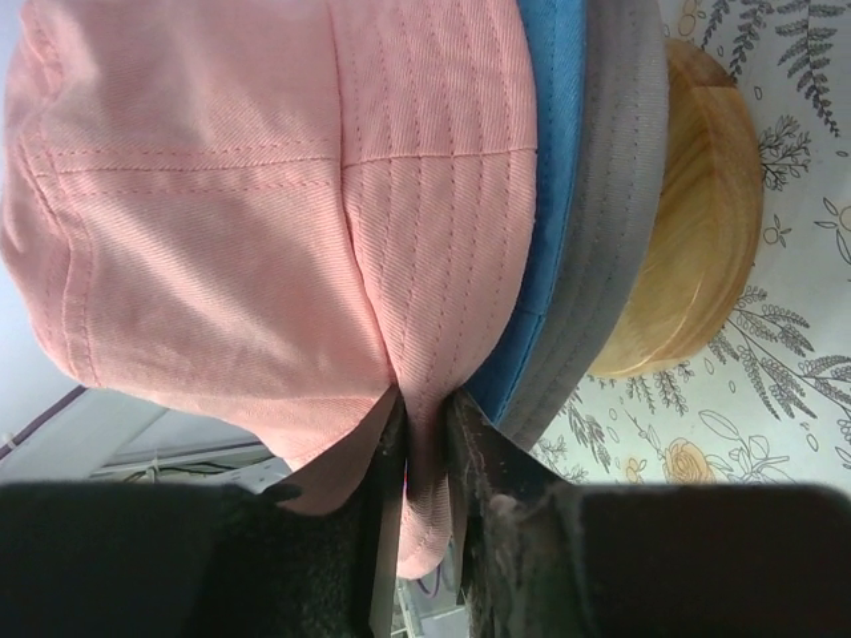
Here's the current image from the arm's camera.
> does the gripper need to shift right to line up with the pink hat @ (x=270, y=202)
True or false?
False
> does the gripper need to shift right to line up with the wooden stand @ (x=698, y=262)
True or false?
True
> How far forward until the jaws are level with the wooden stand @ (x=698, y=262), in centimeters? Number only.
5.7
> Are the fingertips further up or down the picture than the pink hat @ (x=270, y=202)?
Down
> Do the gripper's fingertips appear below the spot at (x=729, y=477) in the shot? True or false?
False
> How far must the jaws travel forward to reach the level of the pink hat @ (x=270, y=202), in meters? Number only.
0.016
